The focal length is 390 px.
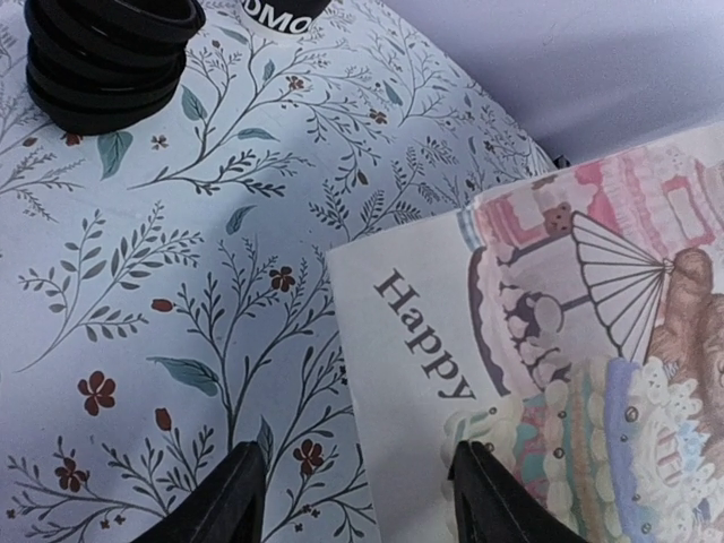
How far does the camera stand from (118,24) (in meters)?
0.111

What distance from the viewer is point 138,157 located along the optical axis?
0.174 metres

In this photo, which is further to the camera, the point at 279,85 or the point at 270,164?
the point at 279,85

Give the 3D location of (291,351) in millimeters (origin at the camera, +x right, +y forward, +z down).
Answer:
(-32, 178, 40)

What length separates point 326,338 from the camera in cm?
19.2

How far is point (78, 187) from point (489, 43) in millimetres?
554

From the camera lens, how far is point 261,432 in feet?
0.504

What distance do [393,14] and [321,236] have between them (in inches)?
15.86

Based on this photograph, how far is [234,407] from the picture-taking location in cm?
15.2

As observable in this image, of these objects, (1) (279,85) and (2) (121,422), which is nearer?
(2) (121,422)

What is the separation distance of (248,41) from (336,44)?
0.098 m

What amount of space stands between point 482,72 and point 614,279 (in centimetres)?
53.3

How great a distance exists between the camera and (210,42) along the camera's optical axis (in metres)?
0.238

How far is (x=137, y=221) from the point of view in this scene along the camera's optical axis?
0.161 m

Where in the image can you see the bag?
[543, 373]

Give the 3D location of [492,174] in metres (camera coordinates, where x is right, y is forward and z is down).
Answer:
(0.138, 0.374, -0.094)

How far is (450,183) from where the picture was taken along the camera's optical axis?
1.045ft

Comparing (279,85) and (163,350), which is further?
(279,85)
